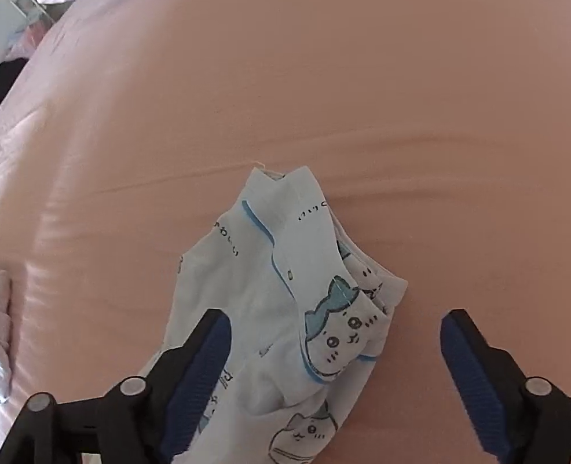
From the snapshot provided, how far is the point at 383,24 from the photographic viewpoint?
24.2 centimetres

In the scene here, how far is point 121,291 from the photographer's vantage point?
0.800ft

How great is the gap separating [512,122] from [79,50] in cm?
76.1

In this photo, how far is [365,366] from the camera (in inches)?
5.72

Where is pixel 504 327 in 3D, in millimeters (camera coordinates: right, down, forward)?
(97, 45, 135)

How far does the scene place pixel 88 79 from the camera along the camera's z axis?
45.8 cm

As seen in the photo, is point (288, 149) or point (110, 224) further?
point (110, 224)

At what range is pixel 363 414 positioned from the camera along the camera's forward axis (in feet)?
0.485

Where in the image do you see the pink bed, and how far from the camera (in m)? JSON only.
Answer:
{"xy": [456, 77], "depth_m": 0.196}

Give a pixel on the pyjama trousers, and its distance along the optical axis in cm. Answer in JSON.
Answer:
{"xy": [282, 309], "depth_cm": 16.8}

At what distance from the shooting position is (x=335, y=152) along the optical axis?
210mm

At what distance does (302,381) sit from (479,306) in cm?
8.7

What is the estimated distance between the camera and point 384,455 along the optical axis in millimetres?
136

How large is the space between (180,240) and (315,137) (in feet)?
0.367

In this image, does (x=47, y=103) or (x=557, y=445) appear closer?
(x=557, y=445)

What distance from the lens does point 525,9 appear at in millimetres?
193

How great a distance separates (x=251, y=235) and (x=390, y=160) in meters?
0.088

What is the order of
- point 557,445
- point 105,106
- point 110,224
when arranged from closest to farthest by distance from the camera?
point 557,445
point 110,224
point 105,106

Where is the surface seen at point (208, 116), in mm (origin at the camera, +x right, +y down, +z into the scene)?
(-65, -92, 277)
